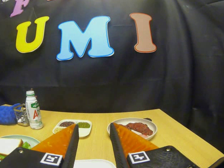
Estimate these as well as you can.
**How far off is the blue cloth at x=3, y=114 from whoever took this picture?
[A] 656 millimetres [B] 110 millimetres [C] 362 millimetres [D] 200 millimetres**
C

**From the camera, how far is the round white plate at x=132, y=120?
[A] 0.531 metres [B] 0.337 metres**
A

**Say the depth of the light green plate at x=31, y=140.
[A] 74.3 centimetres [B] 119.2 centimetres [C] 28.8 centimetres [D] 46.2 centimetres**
C

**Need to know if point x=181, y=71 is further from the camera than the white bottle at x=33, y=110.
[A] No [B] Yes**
B

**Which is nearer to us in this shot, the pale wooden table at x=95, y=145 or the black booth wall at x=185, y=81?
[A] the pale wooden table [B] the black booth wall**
A

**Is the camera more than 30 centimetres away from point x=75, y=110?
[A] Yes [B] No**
A

